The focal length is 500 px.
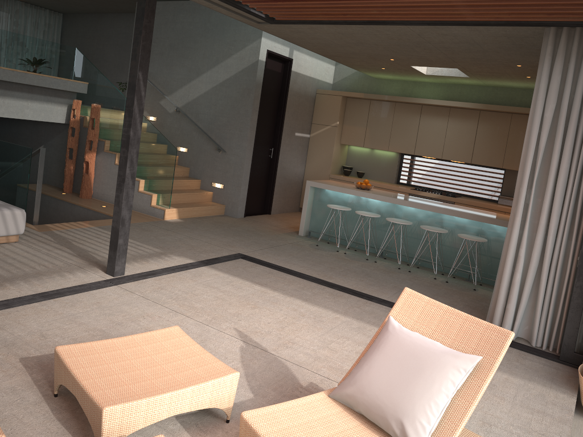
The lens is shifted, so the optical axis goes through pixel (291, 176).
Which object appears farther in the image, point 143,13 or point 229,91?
point 229,91

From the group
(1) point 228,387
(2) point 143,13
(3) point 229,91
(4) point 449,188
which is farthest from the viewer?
(4) point 449,188

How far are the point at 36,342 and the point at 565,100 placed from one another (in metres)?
4.69

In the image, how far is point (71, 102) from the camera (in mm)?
8945

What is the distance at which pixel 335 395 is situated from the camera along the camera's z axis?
267cm

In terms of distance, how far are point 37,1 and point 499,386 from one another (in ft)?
51.0

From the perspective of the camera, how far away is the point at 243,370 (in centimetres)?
343

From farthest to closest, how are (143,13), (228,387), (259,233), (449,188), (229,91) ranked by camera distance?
(449,188)
(229,91)
(259,233)
(143,13)
(228,387)

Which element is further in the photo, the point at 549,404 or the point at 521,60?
the point at 521,60

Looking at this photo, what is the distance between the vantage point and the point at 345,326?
14.8ft

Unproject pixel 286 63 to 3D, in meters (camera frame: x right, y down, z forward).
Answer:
(-0.10, -2.12, 9.44)

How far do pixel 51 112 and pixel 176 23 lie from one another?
9.29 feet

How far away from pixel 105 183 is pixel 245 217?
2.45m

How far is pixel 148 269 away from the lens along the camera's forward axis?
17.2ft

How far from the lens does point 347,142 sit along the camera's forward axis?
10196 millimetres

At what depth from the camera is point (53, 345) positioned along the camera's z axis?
11.2ft

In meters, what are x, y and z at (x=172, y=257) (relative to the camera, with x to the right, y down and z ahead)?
(-1.38, 0.94, 5.83)

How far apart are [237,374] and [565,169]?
3.45 m

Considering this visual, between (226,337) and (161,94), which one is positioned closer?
(226,337)

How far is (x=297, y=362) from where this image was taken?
368 centimetres

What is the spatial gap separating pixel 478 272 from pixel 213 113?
521 centimetres

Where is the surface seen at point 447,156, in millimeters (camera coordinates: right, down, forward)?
(2828, -354, 9103)

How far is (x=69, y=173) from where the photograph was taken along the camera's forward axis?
29.0 feet
